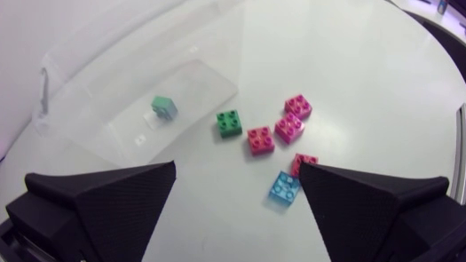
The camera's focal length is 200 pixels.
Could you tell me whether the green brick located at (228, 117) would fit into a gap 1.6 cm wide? nope
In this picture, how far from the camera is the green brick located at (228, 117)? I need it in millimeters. It's about 293 mm away.
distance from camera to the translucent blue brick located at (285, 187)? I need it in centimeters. 22.7 cm.
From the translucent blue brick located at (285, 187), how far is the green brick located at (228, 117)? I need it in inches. Estimated: 5.0 in.
